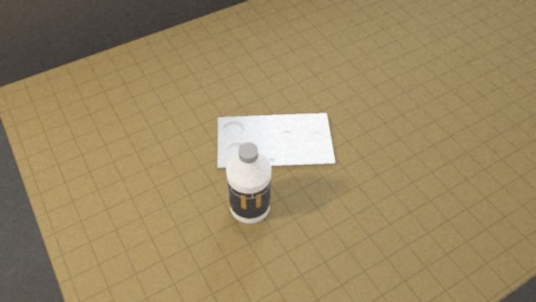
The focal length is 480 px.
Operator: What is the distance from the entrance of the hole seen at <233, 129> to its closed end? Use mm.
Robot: 5 mm
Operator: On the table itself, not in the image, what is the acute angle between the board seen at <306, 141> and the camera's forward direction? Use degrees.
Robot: 86°
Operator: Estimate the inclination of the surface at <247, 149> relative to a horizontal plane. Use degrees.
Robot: 0°
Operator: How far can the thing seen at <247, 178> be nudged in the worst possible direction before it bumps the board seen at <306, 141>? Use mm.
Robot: 42 mm
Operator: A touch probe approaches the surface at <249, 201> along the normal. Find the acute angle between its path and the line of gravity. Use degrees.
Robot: 90°
